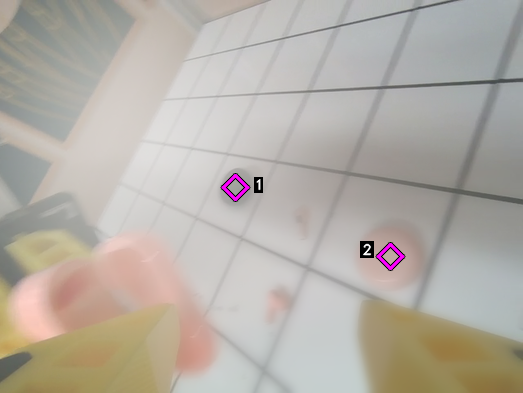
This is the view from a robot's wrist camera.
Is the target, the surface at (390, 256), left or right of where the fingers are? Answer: right
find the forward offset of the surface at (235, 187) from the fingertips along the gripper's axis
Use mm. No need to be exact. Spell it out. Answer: two hundred ninety millimetres
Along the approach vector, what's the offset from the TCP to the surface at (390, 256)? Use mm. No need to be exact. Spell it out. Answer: one hundred twenty-eight millimetres
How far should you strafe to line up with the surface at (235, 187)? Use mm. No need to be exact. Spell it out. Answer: left by thirty-four millimetres
